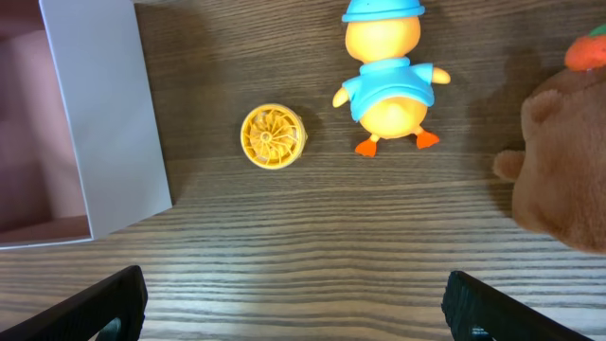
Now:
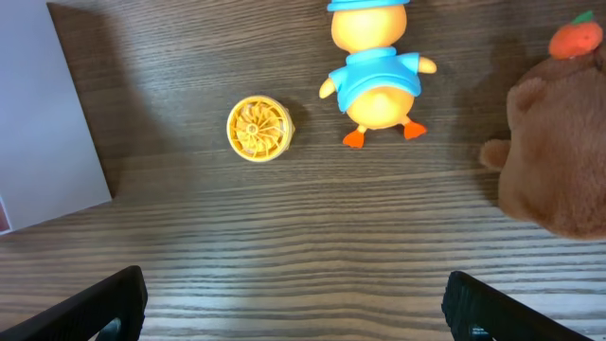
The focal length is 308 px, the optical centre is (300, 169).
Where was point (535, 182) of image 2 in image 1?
[550, 194]
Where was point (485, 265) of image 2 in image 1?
[497, 277]
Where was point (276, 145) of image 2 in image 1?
[289, 153]
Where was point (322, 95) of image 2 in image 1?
[335, 104]
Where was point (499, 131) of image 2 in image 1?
[513, 141]
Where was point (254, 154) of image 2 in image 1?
[267, 162]
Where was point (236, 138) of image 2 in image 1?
[249, 145]
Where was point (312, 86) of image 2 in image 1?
[326, 95]
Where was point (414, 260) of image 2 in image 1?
[425, 269]
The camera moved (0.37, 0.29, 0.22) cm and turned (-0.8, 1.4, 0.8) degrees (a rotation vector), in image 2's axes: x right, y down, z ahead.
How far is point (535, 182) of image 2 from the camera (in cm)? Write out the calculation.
In image 1: (550, 194)
Lens distortion: small
With the camera's turn undone = (550, 194) rotated by (0.8, -1.4, -0.8) degrees = (538, 186)
Disparity in y = 186 - 182 = 4 px, too small to triangulate
Depth ≈ 18.7 cm
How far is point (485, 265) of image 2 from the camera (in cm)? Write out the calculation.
In image 1: (497, 277)
Lens distortion: small
With the camera's turn undone = (497, 277) rotated by (0.8, -1.4, -0.8) degrees = (487, 268)
Disparity in y = 268 - 265 = 3 px, too small to triangulate
Depth ≈ 24.8 cm
